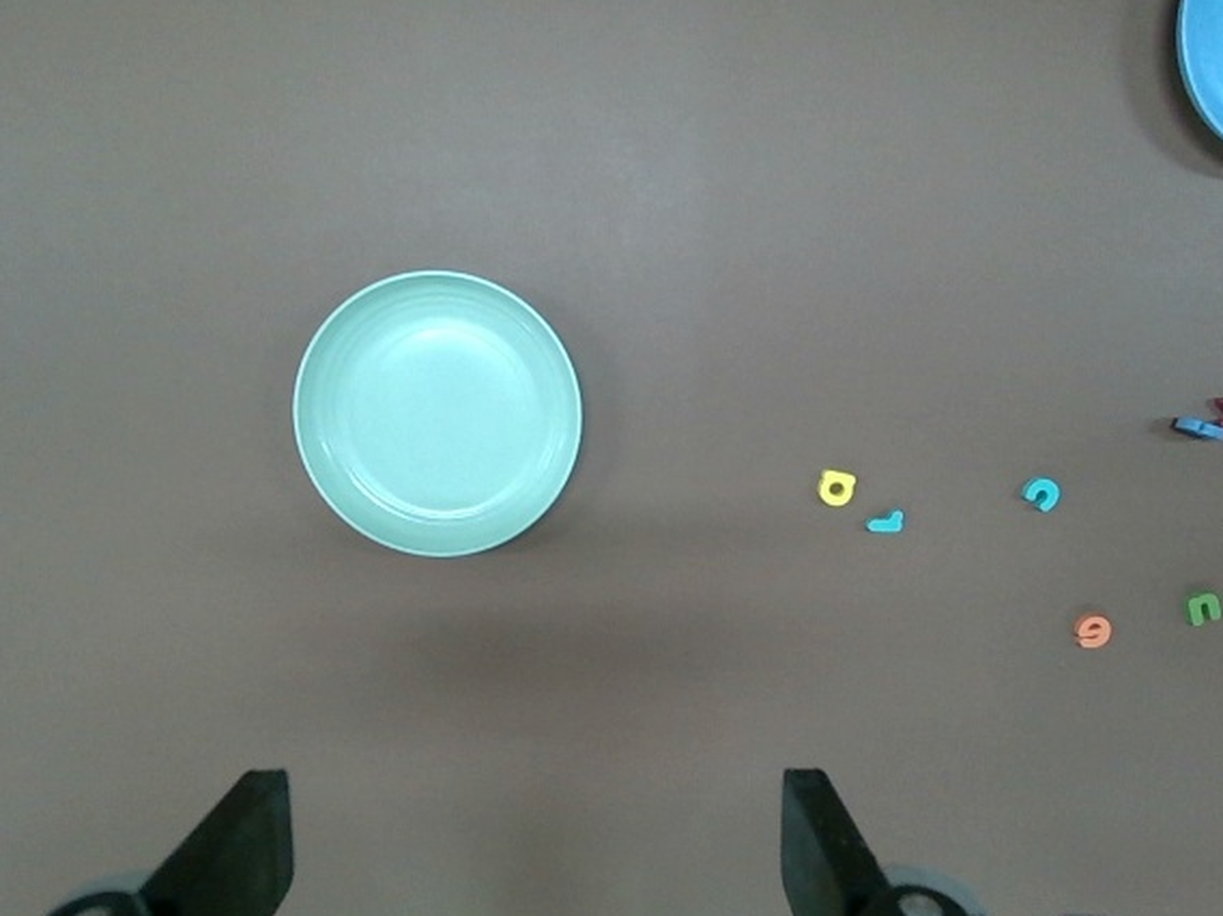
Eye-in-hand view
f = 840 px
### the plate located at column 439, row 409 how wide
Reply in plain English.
The estimated width of the plate located at column 439, row 409 is 197mm.

